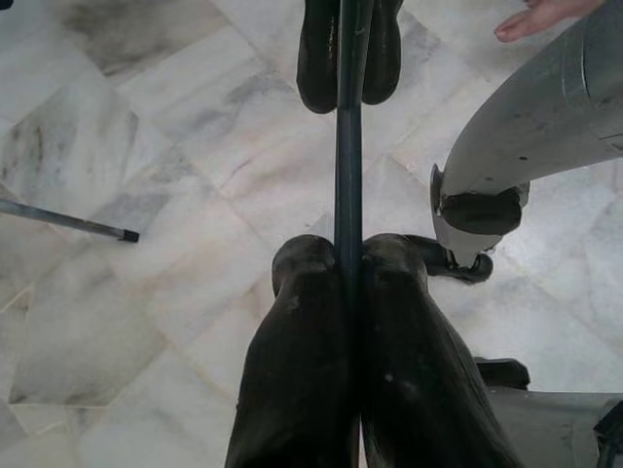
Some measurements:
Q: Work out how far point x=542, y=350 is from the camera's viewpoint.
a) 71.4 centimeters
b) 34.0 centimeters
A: a
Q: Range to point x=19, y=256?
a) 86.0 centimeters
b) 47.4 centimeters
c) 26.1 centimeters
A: a
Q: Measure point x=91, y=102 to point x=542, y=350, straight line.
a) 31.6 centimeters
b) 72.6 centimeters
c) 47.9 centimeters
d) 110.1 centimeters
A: d
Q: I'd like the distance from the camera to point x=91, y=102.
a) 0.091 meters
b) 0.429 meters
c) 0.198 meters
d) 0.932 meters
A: d
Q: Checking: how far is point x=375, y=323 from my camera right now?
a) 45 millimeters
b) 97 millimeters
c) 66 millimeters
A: c
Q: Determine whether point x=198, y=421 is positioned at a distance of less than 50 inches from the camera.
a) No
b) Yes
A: b
